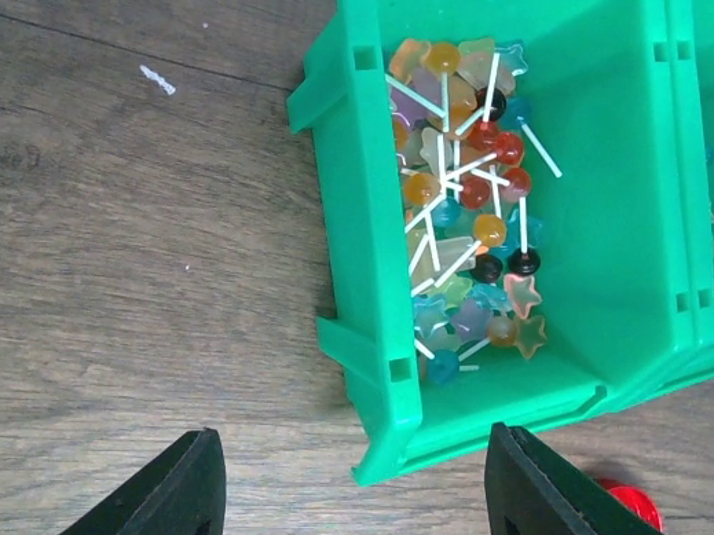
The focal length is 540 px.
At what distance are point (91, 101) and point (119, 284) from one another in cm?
6.8

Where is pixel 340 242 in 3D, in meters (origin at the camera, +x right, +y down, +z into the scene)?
(-0.006, -0.009, 0.203)

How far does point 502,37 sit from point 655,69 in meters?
0.066

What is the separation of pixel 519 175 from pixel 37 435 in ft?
0.718

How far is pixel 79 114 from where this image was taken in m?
0.195

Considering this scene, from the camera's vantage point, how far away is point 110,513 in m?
0.063

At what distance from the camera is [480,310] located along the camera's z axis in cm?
24.4

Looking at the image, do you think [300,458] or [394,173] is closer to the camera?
[394,173]

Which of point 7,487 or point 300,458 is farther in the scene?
point 300,458

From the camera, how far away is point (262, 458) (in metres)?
0.223

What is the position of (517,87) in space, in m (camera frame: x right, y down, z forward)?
(0.073, -0.082, 0.245)

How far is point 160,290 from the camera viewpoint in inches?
8.14

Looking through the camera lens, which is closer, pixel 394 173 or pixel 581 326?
pixel 394 173

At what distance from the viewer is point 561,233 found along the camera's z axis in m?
0.238

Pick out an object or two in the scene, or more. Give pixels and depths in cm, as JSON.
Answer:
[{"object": "wood-grain table", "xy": [74, 274], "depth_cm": 19.6}, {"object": "candies", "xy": [465, 204], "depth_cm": 23.9}, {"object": "green bin", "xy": [623, 135], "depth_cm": 19.8}]

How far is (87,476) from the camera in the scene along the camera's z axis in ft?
0.656

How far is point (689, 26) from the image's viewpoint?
7.41 inches
